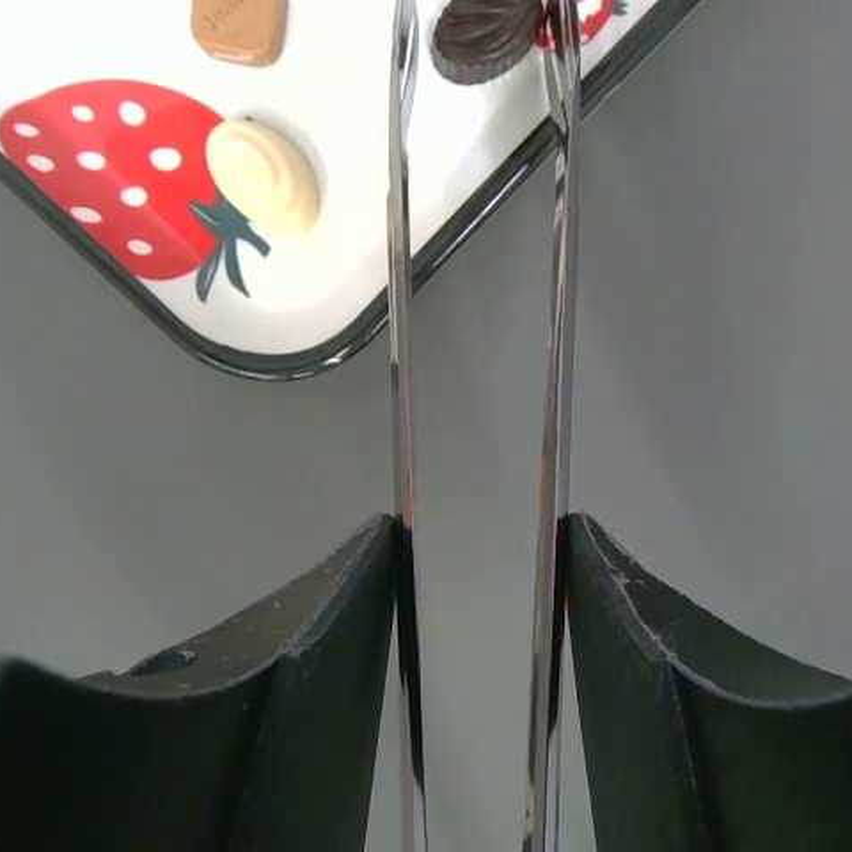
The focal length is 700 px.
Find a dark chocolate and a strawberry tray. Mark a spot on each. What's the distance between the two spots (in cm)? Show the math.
Dark chocolate: at (485, 36), depth ≈ 20.6 cm
Strawberry tray: at (91, 105), depth ≈ 21.6 cm
Difference across the image ≈ 12.5 cm
Depth difference = 21.6 − 20.6 = 1.0 cm
Distance = √(difference across the image² + depth difference²) = √(12.5² + 1.0²) = 12.5 cm
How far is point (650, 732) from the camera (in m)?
0.07
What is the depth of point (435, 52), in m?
0.21
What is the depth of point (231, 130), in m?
0.21
